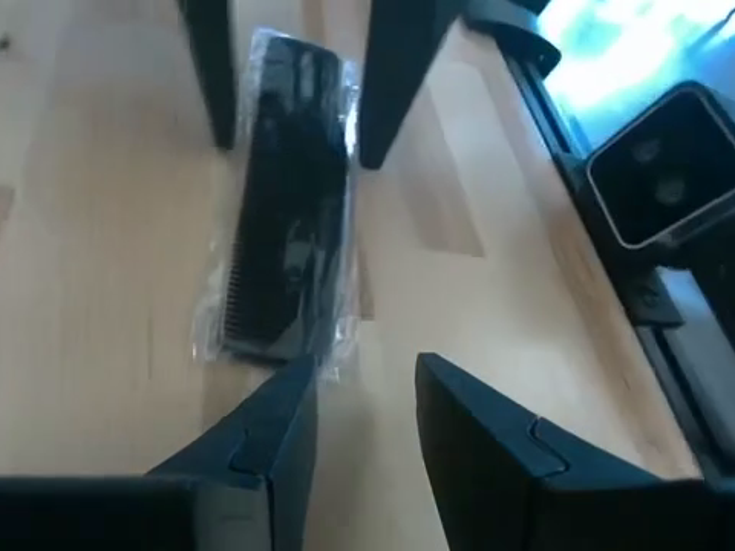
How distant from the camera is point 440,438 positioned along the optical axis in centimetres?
8.9

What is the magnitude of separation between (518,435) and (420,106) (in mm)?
153

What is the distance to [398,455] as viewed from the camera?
112mm

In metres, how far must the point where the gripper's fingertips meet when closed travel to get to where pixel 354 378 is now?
0.010

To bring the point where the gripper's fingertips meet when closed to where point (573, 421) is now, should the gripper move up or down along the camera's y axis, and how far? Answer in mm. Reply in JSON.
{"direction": "down", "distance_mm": 20}

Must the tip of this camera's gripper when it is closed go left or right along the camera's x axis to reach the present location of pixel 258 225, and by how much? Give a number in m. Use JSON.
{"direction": "left", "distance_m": 0.030}

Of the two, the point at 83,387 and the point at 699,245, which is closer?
the point at 83,387

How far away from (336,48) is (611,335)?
0.474 feet

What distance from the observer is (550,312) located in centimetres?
16.0

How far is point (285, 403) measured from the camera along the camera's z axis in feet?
0.251

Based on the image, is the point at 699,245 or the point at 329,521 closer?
the point at 329,521

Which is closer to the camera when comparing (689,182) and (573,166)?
(689,182)

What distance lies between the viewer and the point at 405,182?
166mm

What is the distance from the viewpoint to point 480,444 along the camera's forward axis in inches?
2.90

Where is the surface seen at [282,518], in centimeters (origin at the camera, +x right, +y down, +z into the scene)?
(-1.1, 3.1, 6.3)

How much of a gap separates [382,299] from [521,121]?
0.431 ft

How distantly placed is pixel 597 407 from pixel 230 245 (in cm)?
11.2

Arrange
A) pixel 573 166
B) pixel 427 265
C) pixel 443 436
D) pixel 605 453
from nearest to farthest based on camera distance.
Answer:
1. pixel 605 453
2. pixel 443 436
3. pixel 427 265
4. pixel 573 166

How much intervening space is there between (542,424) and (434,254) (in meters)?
0.084

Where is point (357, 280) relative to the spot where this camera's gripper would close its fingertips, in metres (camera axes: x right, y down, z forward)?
(-0.004, -0.019, 0.024)

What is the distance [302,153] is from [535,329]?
0.087m

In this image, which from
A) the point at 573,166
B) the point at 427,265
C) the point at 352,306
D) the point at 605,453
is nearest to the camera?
the point at 605,453

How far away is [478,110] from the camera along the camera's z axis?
0.212 metres

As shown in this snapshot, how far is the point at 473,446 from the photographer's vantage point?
76 mm

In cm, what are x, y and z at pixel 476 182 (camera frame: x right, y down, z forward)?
(3.9, -3.3, 18.3)

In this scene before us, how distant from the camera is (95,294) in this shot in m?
0.101

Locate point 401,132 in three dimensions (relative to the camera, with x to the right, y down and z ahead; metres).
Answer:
(0.012, -0.052, 0.181)
